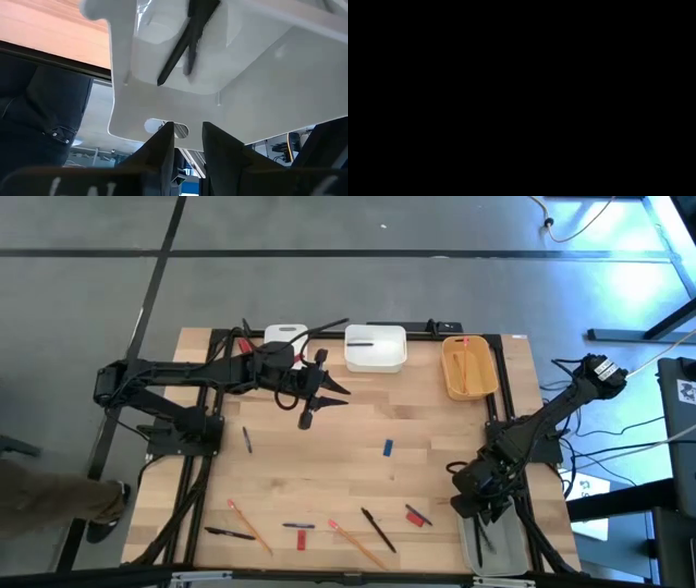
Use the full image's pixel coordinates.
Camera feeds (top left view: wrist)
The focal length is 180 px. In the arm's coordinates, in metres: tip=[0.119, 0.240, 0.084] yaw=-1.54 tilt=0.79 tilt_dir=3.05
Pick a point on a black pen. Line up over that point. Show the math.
Black pen: at (184, 40)
Spot straight below the gripper: (200, 25)
Offset right in the picture ≈ -0.013 m
Offset up in the picture ≈ -0.018 m
Picture right, in the arm's axes = (cos(yaw), sin(yaw)) = (cos(-1.54), sin(-1.54)) = (0.031, -1.000)
Picture up, in the arm's axes = (-sin(yaw), cos(yaw)) = (1.000, 0.031)
Move = offset right × picture right + offset up × picture up = -0.013 × (0.031, -1.000) + (-0.018) × (1.000, 0.031) = (-0.018, 0.012) m
New position = tip + move = (0.119, 0.240) + (-0.018, 0.012) = (0.101, 0.252) m
Distance to move = √((-0.018)² + 0.012²) = 0.022 m
Already lined up (within 0.02 m)? 0.022 ≥ 0.02, so no
